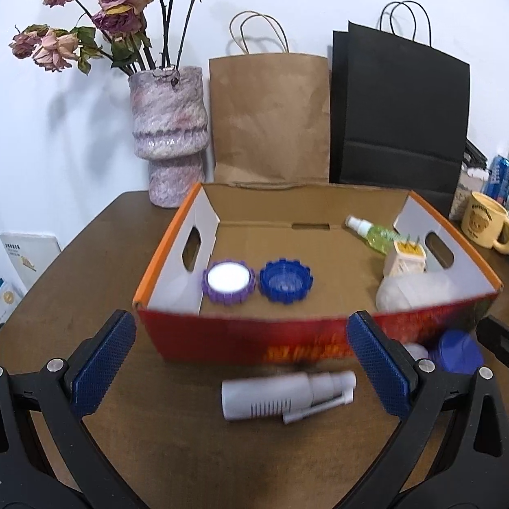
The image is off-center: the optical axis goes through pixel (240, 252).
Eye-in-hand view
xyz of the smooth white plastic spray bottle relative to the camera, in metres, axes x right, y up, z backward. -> 0.030, -0.102, -0.139
